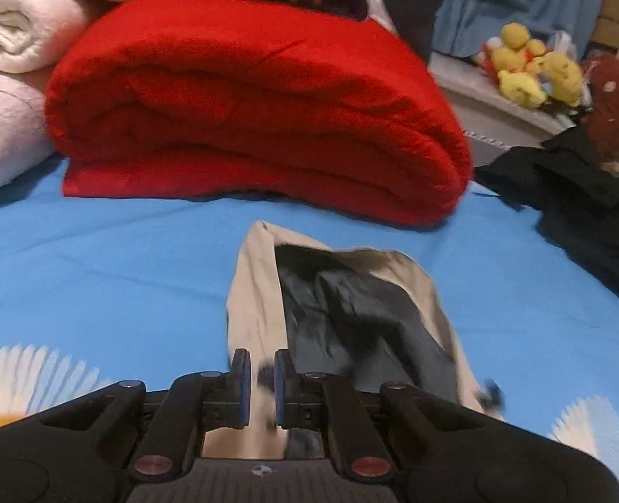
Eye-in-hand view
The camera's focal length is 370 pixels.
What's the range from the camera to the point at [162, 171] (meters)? 0.429m
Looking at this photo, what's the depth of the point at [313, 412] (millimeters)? 96mm
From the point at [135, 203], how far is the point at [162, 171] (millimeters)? 55mm
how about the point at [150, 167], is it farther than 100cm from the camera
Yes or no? no
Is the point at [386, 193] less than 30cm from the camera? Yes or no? no
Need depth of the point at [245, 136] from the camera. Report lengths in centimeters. 39.8cm
